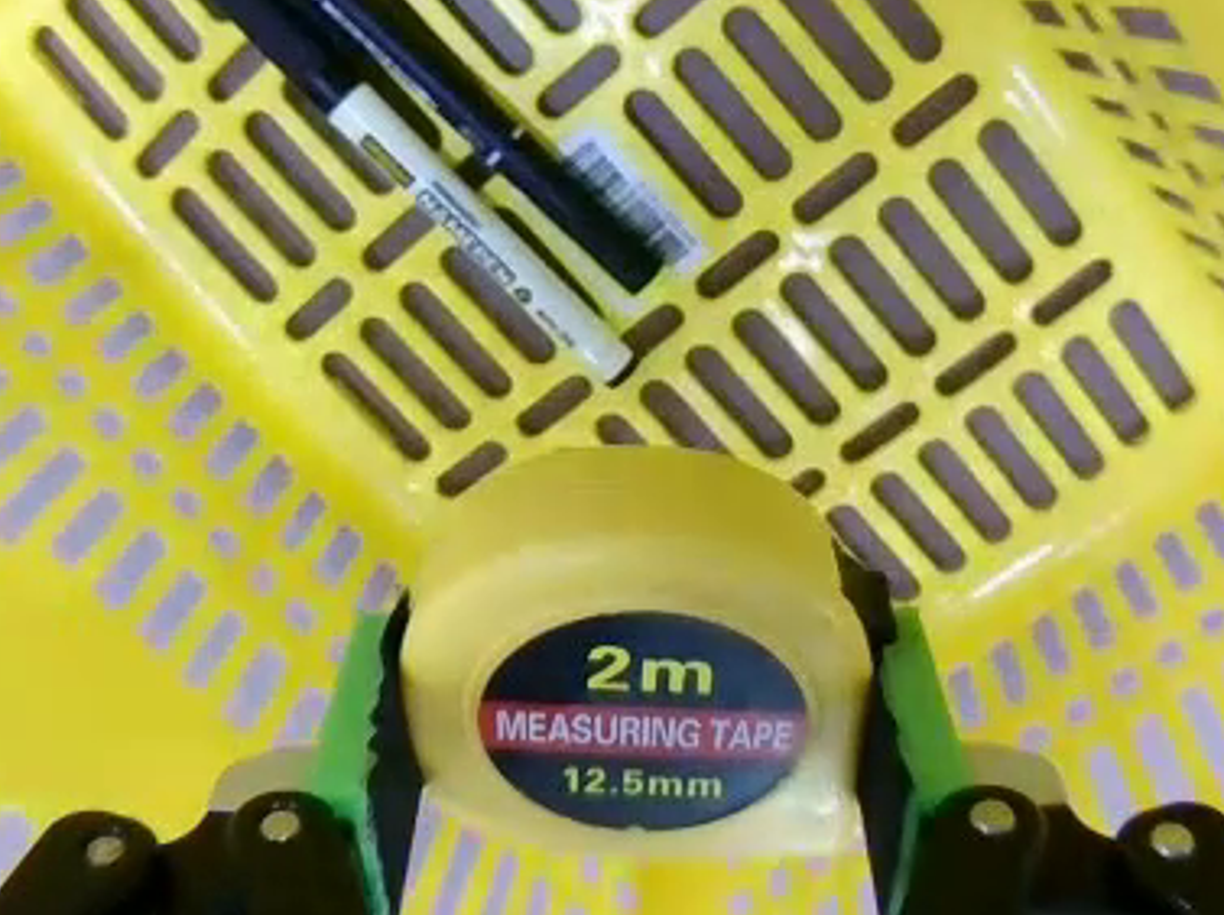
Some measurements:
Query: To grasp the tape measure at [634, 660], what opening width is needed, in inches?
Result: 1.9 inches.
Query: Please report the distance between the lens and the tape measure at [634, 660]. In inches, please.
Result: 4.7 inches.
